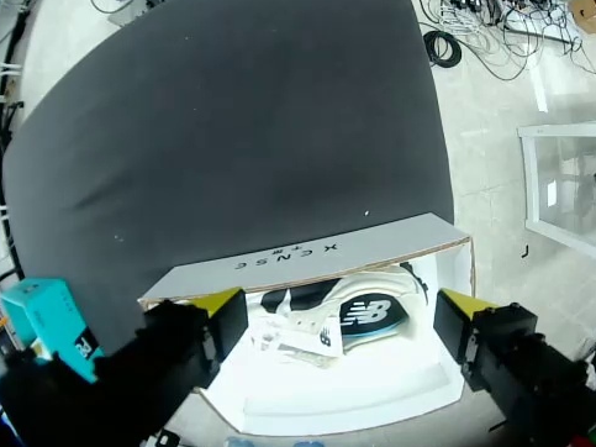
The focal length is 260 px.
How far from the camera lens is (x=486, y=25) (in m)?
0.752

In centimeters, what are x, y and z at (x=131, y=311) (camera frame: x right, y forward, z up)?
(-32.5, 40.4, -17.2)

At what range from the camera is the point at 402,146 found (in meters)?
0.287

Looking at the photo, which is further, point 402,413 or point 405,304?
point 402,413

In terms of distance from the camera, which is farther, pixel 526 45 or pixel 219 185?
pixel 526 45

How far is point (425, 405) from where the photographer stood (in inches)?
11.73

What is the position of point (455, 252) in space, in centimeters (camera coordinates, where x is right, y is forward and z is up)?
(16.7, 24.1, -3.4)

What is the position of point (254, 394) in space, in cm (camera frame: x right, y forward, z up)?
(-9.6, 42.0, -32.9)

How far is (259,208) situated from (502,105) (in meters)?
1.295

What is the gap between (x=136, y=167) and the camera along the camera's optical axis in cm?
32.8

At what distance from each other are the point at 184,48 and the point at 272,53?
13.3cm

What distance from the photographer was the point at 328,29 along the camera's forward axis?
10.10 inches

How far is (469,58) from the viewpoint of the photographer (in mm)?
839

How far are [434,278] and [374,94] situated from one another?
0.258m

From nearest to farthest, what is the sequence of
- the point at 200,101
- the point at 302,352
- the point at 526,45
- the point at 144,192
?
the point at 302,352 < the point at 200,101 < the point at 144,192 < the point at 526,45

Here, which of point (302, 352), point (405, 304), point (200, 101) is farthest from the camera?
point (200, 101)

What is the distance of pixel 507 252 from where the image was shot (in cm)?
107.5

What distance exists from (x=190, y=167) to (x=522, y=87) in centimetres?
152.2

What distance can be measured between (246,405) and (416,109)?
0.561 m

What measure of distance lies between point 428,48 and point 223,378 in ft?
4.363

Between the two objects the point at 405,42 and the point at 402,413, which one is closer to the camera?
the point at 405,42

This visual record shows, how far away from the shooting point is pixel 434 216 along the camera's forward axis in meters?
0.284

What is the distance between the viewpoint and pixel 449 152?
98.0cm
